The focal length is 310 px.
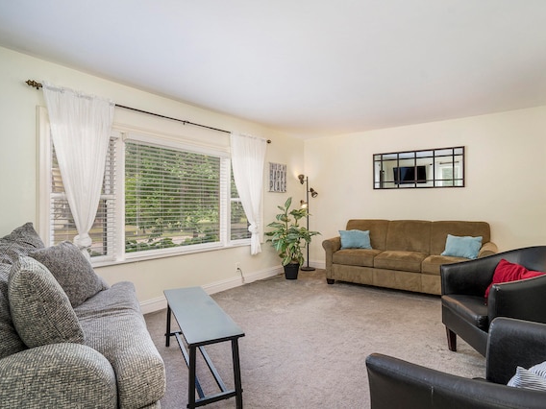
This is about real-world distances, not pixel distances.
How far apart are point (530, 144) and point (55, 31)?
17.7ft

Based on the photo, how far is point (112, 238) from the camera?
10.6ft

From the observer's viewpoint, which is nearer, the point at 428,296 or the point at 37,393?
the point at 37,393

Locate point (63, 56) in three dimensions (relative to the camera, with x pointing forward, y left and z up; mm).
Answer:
(2676, 1809, 1284)

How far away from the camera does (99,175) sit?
9.89 ft

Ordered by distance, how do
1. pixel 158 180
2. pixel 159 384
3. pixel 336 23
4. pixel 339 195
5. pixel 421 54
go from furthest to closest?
pixel 339 195, pixel 158 180, pixel 421 54, pixel 336 23, pixel 159 384

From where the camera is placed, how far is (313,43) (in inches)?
96.9

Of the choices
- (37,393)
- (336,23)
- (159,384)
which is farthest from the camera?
(336,23)

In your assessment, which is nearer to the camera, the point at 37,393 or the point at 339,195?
the point at 37,393

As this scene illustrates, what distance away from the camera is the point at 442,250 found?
438 cm

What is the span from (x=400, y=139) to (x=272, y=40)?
3403mm

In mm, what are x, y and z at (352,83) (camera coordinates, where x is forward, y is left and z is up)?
(3249, -830, 1273)

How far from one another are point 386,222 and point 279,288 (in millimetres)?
2050

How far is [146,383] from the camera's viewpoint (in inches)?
49.8

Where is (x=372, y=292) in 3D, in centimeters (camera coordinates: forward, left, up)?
(434, -139, -123)

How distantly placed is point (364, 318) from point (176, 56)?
3141 millimetres

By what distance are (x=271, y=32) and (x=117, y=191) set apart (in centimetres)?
221

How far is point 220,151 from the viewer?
438 cm

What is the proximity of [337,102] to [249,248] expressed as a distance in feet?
8.12

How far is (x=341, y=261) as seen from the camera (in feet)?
15.2

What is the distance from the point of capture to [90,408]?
1.10 meters

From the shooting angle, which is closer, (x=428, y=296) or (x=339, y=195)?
(x=428, y=296)

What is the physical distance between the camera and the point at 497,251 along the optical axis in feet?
12.5
